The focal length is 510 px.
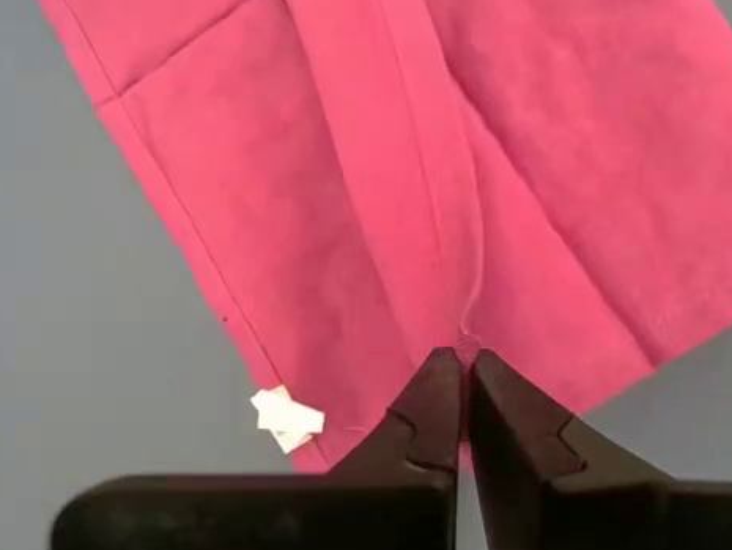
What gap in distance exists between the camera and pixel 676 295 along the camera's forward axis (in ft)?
0.572

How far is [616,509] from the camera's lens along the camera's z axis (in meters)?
0.043

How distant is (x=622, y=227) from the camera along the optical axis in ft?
0.590

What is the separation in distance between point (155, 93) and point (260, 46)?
0.177ft

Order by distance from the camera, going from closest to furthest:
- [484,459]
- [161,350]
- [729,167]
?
[484,459], [729,167], [161,350]

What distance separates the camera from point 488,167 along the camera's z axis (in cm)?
19.2

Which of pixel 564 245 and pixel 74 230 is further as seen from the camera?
pixel 74 230

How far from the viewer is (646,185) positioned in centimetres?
17.8

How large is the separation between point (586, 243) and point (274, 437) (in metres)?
0.150

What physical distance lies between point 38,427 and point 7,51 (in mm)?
188

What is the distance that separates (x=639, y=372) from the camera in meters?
0.178

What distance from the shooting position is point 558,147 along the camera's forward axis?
188mm

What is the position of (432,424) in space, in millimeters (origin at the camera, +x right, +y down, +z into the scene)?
(9, 20, 69)

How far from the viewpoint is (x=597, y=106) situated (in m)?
0.185

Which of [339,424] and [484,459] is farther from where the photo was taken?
[339,424]

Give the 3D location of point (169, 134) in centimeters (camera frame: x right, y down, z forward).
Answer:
(-8.7, -6.3, 24.0)

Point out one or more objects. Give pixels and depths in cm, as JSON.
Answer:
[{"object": "white tag", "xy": [288, 415], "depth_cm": 21.8}]

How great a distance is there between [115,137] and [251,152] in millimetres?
71
